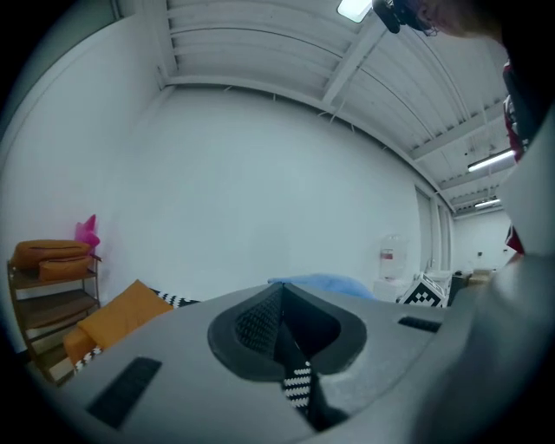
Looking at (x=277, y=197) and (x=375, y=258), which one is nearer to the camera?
(x=277, y=197)

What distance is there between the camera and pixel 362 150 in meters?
1.393

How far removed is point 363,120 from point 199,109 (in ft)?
6.230

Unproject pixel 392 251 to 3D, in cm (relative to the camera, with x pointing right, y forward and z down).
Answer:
(110.7, 103.1, 30.4)

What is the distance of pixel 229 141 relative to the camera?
3.199 feet

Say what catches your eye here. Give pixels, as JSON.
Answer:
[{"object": "orange square pillow", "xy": [117, 316]}]

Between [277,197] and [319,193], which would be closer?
[277,197]

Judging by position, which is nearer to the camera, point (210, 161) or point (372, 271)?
point (210, 161)

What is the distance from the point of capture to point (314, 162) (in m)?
1.147

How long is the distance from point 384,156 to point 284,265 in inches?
82.54

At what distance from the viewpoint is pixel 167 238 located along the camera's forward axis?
747 mm

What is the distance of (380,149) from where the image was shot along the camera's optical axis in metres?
1.534

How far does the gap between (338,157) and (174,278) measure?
180.7 cm

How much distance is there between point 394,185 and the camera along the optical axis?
1472mm

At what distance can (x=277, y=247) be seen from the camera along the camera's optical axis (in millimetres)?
937

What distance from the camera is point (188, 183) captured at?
84.3 cm

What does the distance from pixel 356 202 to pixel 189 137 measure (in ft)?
5.532

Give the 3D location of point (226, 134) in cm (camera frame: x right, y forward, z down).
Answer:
(-46.3, 97.9, -74.8)
